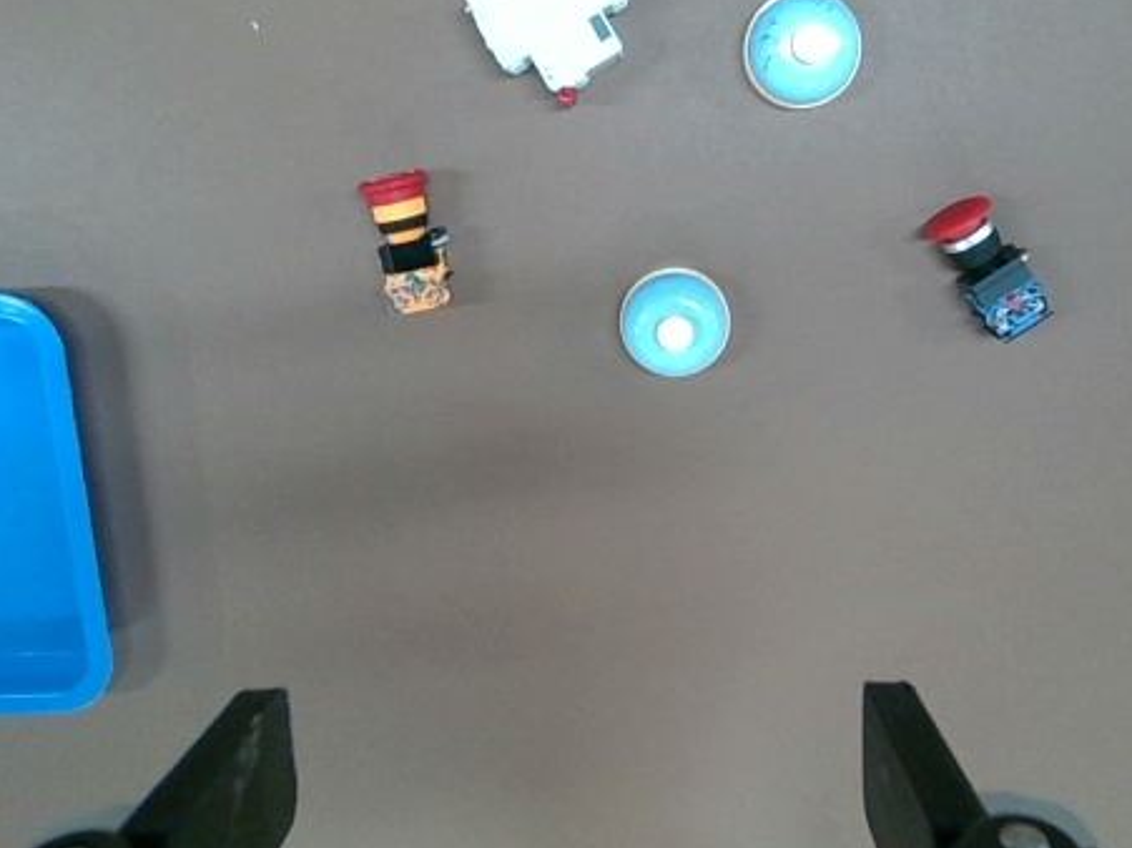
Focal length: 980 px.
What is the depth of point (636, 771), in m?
0.63
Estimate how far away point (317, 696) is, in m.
0.62
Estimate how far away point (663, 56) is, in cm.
54.3
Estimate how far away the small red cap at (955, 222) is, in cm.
52.7
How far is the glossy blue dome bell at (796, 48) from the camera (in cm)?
52.0
